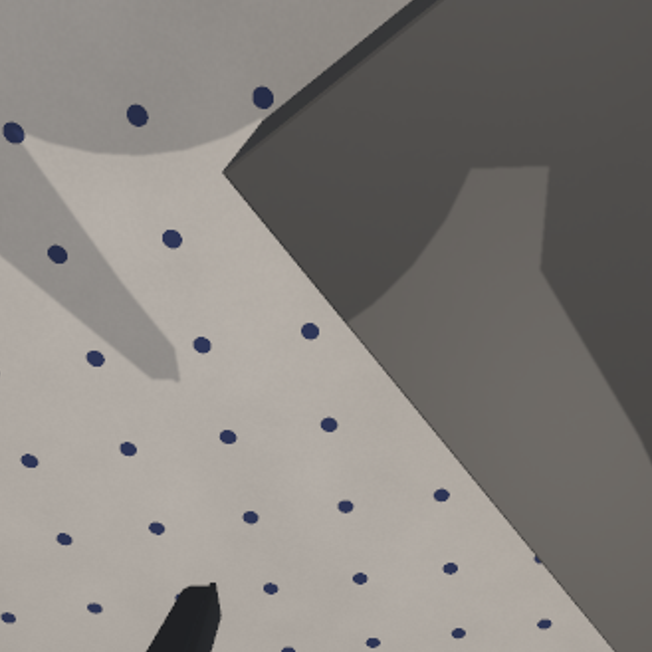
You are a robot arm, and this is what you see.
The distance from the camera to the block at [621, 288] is 0.10 m.
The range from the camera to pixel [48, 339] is 0.15 m.
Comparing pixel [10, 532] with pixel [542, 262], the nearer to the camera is pixel [542, 262].
